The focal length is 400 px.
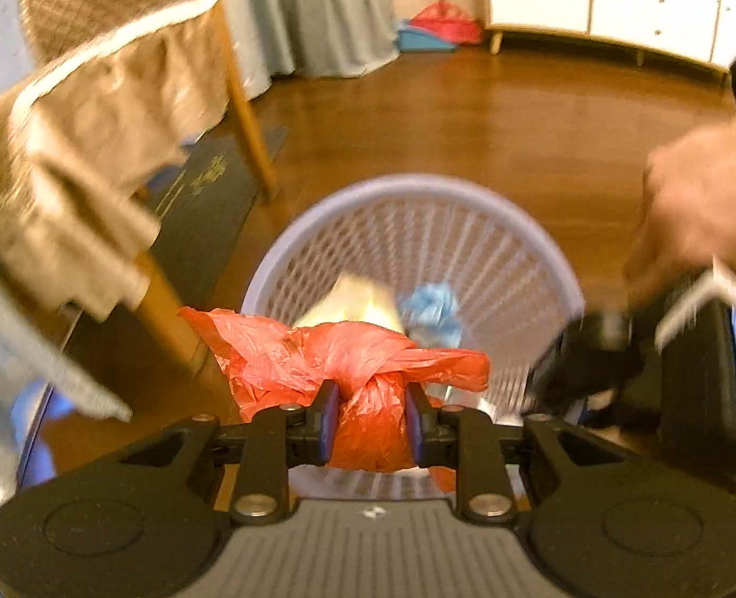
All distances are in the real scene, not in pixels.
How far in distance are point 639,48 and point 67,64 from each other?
1.731 metres

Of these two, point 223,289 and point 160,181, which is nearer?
point 223,289

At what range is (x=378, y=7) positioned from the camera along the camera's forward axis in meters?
1.102

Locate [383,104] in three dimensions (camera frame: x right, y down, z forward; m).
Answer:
(0.040, -0.515, 0.979)

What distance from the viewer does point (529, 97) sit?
3.058 ft

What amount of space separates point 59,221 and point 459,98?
99.8 centimetres

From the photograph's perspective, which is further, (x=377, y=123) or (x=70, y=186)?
(x=377, y=123)

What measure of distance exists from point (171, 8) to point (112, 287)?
34.0 centimetres

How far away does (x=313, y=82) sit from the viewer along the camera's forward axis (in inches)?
45.95

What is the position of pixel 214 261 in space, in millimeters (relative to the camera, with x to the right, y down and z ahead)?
(-261, -63, 644)

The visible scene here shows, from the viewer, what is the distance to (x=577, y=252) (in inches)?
22.05

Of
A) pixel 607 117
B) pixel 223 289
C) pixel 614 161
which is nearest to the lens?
pixel 223 289

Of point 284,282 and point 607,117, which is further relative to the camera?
point 607,117

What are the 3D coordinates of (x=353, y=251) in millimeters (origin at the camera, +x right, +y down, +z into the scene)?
(-11, -37, 313)

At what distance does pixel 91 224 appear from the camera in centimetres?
25.1

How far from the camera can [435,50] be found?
128.7 centimetres

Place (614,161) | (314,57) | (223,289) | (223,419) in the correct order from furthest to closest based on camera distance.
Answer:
(314,57) > (614,161) > (223,289) > (223,419)

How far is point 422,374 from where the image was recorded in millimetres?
157

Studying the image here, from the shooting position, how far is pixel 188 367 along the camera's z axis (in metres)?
0.494

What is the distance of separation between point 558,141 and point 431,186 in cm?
69.3

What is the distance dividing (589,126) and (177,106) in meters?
0.901

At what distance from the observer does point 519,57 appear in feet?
3.860

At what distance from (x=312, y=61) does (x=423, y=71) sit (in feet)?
1.209
